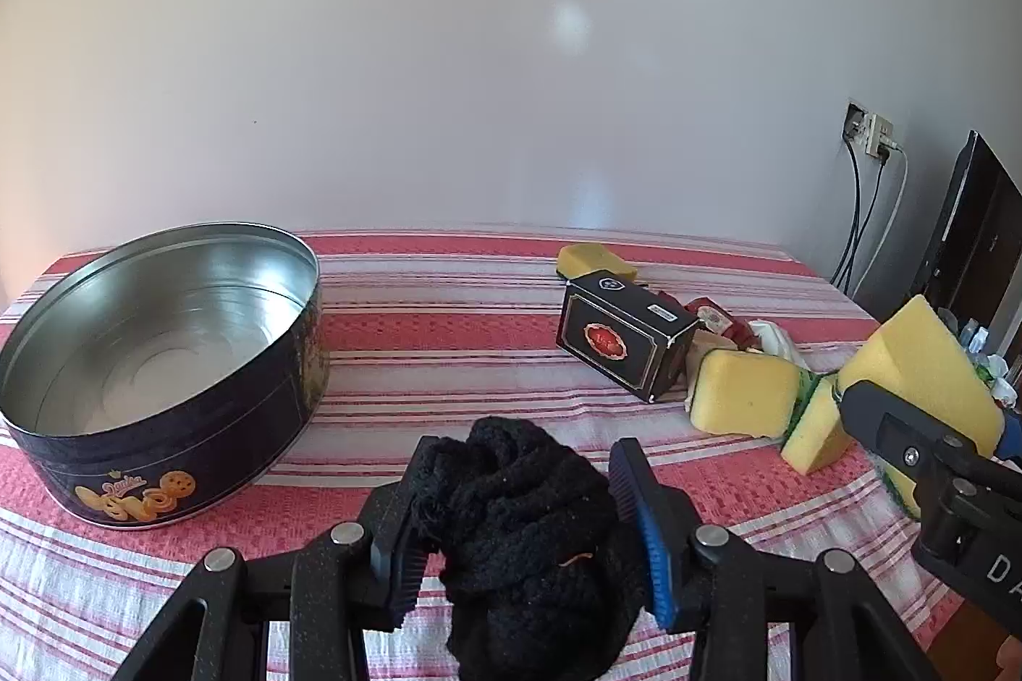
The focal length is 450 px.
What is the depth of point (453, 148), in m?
0.46
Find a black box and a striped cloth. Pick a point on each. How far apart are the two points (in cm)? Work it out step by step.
Black box: at (623, 329), depth: about 28.7 cm
Striped cloth: at (442, 326), depth: about 33.7 cm
Offset across the image: about 12.6 cm
Depth offset = 33.7 - 28.7 = 5.0 cm
Distance = sqrt(offset across the image^2 + depth offset^2) = sqrt(12.6^2 + 5.0^2) = 13.6 cm
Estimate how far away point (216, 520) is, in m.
0.17
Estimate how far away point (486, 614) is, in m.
0.07
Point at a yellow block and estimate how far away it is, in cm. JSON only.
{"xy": [744, 391], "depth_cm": 25.8}
